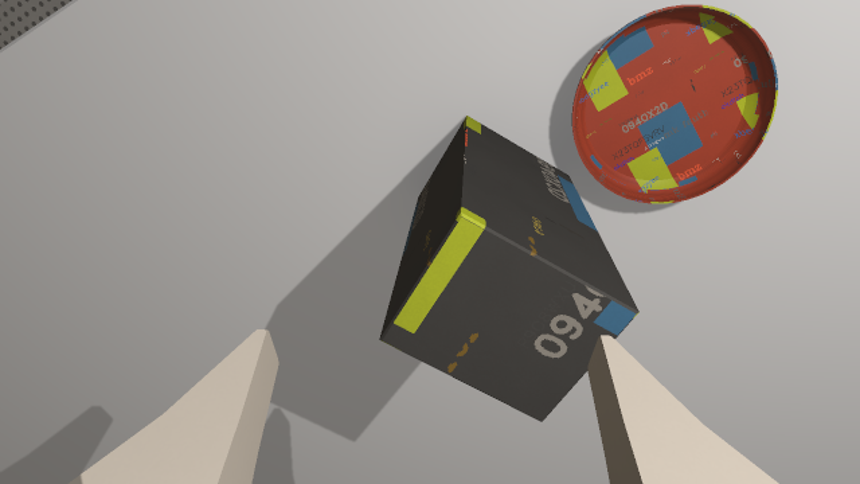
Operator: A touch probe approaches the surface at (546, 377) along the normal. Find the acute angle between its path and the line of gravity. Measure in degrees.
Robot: approx. 0 deg
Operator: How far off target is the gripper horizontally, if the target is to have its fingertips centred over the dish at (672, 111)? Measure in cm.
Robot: approx. 10.7 cm
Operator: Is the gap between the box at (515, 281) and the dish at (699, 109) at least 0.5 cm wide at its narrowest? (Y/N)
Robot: Y
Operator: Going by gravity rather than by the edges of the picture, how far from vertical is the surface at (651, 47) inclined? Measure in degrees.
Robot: approx. 90 deg
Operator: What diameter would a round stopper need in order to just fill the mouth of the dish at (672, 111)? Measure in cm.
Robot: approx. 9.4 cm
